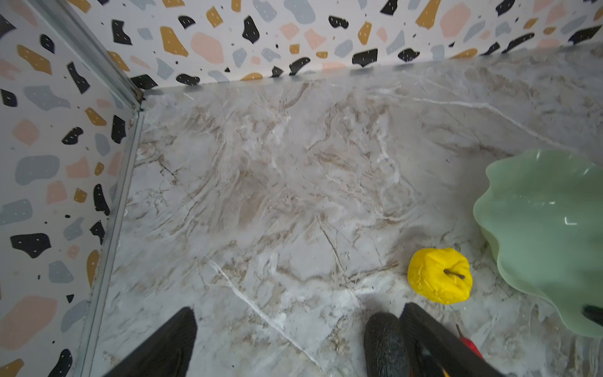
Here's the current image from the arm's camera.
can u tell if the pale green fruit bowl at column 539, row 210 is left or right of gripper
Right.
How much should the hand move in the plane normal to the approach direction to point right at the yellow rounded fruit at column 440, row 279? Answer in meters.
0.170 m right, 0.108 m down.
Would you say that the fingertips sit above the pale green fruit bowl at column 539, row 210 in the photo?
No.
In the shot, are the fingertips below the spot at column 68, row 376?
No.
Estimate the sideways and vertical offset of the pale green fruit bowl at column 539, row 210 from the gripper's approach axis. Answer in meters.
0.382 m right, 0.082 m down.
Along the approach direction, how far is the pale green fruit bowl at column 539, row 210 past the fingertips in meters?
0.222 m.
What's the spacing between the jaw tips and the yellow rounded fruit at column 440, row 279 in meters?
0.233 m.
